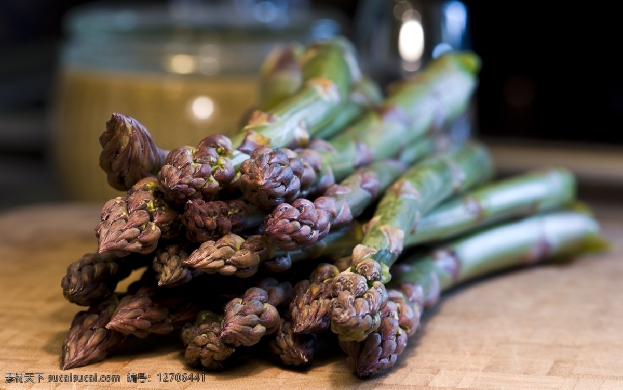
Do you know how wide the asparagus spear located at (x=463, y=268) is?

1.4 centimetres

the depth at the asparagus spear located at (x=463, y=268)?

35.8 centimetres

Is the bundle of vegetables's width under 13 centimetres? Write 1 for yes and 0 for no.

1

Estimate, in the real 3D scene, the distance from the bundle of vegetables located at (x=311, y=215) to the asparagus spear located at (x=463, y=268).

8.5 centimetres

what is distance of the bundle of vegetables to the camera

29.1 centimetres

